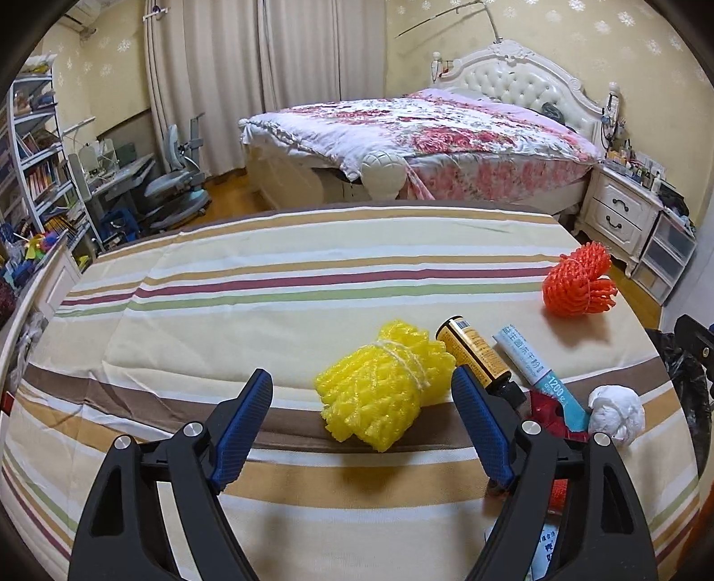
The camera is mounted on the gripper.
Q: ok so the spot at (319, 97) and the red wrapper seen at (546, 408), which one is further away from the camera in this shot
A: The spot at (319, 97).
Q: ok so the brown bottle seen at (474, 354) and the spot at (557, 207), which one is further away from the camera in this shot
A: The spot at (557, 207).
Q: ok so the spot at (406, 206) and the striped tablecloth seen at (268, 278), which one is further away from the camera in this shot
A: The spot at (406, 206).
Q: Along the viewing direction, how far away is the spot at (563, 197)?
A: 108.5cm.
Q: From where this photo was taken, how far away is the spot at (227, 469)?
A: 6.2cm.
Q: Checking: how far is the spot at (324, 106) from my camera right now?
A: 141.0cm.
